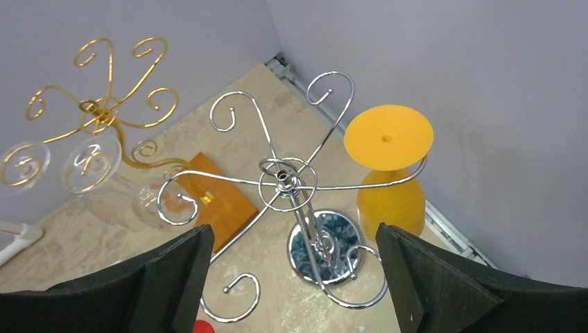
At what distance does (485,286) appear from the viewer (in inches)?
2.81

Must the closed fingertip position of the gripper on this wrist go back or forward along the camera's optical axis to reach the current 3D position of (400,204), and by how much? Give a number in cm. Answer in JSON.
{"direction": "forward", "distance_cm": 16.4}

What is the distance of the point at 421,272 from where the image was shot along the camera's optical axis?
0.10 metres

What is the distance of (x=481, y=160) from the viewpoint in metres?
0.40

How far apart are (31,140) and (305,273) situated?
0.62 m

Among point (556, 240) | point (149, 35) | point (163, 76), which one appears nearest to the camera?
point (556, 240)

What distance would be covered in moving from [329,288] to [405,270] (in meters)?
0.46

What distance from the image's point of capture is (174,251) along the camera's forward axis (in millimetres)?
107

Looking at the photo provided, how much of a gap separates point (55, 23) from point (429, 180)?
0.71 metres

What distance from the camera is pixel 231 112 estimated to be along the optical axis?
741 millimetres

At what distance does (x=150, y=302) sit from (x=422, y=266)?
0.09 m

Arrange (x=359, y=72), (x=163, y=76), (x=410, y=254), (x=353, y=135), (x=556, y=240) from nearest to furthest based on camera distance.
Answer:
1. (x=410, y=254)
2. (x=353, y=135)
3. (x=556, y=240)
4. (x=359, y=72)
5. (x=163, y=76)

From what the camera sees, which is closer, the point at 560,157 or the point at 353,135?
the point at 353,135

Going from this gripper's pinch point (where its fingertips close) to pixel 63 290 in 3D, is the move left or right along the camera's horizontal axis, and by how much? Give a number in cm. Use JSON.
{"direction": "left", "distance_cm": 4.9}

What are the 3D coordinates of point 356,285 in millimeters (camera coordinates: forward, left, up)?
(535, -101, -205)

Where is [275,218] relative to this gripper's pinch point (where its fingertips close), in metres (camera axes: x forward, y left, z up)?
(0.471, 0.047, -0.071)

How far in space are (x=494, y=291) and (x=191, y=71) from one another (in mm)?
763

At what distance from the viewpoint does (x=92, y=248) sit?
0.68m

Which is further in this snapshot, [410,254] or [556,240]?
[556,240]

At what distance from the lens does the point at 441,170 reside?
0.50 meters

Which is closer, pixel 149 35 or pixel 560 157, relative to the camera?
pixel 560 157

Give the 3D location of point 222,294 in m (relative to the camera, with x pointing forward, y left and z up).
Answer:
(0.576, 0.147, -0.238)

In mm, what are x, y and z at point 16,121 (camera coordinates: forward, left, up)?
(575, 547, 95)

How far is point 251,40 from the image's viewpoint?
2.471 feet

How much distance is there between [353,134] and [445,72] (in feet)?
0.58

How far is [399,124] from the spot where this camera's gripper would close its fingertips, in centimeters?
16.5

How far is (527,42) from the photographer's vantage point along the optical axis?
25.9 centimetres
